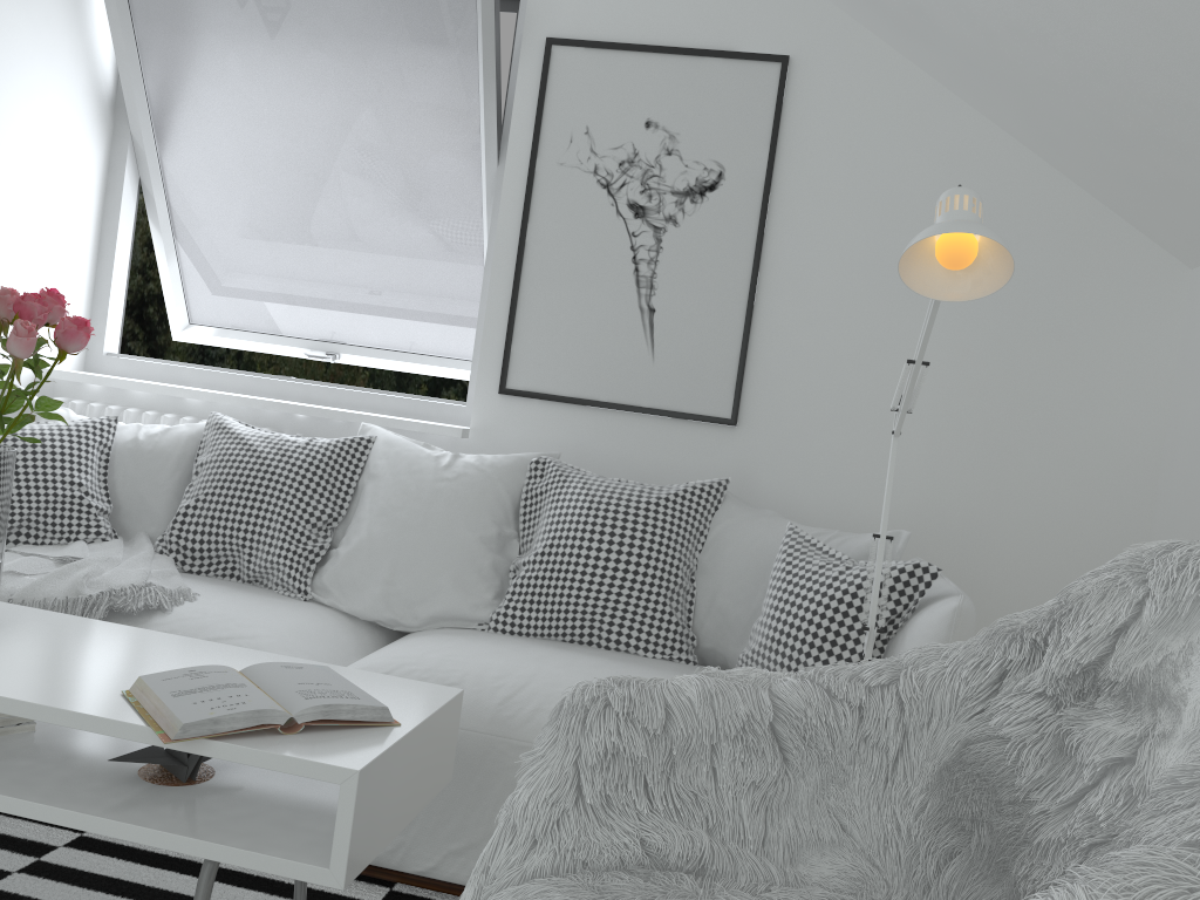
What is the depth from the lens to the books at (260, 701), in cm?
154.5
